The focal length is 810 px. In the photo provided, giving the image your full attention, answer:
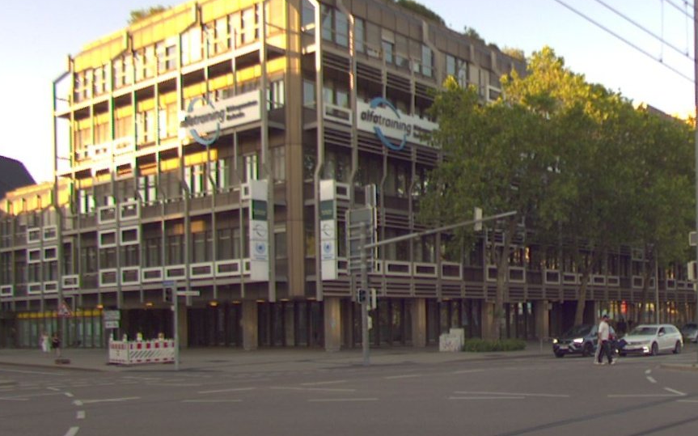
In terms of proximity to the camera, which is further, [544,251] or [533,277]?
[533,277]

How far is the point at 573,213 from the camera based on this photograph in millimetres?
47896

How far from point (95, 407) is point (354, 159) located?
97.9 feet

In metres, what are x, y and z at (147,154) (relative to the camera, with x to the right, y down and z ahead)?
(-11.86, -3.53, 52.40)

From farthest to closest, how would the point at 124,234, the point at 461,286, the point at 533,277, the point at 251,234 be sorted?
the point at 533,277
the point at 124,234
the point at 461,286
the point at 251,234

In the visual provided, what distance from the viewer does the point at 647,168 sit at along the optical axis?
56891mm

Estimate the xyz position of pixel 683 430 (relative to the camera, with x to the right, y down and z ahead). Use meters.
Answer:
(4.54, 2.79, 10.23)

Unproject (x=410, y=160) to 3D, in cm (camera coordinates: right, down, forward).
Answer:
(381, -338, 4946)

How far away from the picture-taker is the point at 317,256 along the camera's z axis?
53.0 meters

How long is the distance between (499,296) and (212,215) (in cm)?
1730

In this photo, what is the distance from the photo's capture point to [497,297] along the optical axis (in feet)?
181

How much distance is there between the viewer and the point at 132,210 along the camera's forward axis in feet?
192

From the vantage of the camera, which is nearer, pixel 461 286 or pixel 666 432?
pixel 666 432

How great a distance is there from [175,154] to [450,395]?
38.5 m

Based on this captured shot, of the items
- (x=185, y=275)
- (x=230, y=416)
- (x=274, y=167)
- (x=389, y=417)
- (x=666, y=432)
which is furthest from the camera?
(x=185, y=275)

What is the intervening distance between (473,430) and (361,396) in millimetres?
7028

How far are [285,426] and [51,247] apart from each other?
58165 millimetres

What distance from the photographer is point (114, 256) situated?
57.4 m

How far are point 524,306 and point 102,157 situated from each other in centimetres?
3290

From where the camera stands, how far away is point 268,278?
144 ft

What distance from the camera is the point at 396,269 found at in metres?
49.8

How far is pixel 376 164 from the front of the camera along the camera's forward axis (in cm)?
4969

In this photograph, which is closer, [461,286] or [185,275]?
[185,275]
